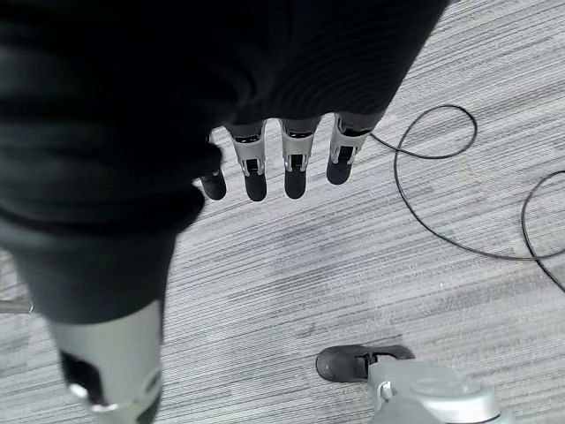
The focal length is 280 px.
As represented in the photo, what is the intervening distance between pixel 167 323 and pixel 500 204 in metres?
0.797

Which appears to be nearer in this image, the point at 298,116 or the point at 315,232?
the point at 298,116

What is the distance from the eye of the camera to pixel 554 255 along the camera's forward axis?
52.2 centimetres

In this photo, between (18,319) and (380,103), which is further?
(18,319)

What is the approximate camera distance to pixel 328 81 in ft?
0.198

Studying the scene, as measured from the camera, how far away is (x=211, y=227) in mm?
710

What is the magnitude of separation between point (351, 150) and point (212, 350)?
618mm

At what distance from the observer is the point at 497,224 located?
56.3 centimetres

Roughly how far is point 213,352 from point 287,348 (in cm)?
18.0

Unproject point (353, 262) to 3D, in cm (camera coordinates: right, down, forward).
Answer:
(18.3, 7.6, 59.6)

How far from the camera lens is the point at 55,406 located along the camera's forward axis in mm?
772

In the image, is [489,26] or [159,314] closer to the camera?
[159,314]

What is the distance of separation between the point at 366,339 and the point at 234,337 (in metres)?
0.290

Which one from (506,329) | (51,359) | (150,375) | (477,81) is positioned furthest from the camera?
(51,359)

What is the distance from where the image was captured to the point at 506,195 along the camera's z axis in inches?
22.59

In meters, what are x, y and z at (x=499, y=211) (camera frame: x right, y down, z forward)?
(0.473, -0.033, 0.572)

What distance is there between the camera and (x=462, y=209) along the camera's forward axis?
59.1 centimetres

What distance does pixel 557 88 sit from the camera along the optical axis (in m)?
0.583

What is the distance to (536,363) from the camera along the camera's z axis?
1.618ft

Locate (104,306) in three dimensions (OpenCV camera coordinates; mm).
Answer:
(-32, 16, 55)

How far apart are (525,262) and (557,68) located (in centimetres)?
44.3

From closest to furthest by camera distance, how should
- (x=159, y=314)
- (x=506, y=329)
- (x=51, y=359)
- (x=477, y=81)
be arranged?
(x=159, y=314) → (x=506, y=329) → (x=477, y=81) → (x=51, y=359)

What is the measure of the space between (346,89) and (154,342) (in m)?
0.075
